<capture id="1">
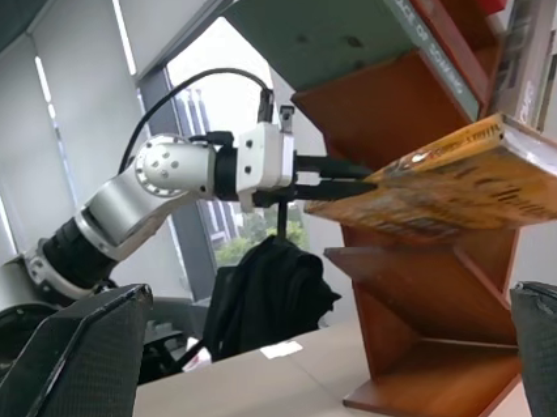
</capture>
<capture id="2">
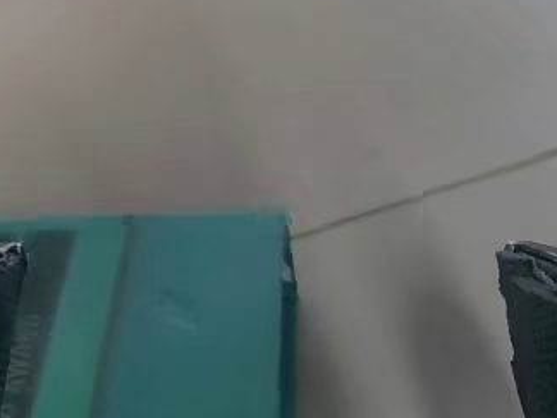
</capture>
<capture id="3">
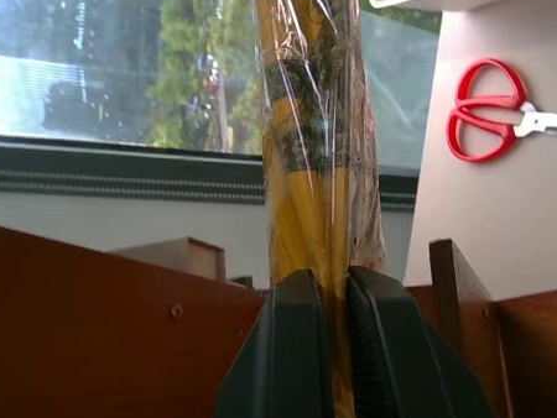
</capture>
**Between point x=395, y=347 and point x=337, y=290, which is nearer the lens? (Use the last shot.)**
point x=395, y=347

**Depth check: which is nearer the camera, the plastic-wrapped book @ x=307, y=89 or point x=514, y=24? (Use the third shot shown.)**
the plastic-wrapped book @ x=307, y=89

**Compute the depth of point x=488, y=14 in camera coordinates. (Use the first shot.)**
530 mm

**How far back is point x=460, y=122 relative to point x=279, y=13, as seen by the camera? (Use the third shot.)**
332 mm

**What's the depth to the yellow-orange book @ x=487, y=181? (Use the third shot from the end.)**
339 mm

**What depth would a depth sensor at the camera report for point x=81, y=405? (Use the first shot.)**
68 mm

